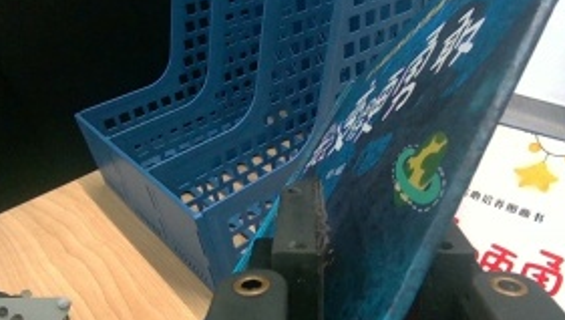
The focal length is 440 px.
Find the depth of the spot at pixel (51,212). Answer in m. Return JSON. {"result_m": 0.488}
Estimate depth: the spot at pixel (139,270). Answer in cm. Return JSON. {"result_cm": 39.2}
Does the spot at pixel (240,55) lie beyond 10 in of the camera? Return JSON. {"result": true}
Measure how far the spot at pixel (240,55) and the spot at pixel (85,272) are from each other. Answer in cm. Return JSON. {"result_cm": 26.7}
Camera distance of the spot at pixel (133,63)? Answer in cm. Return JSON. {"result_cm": 123.7}
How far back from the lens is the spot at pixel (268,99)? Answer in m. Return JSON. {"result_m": 0.415}
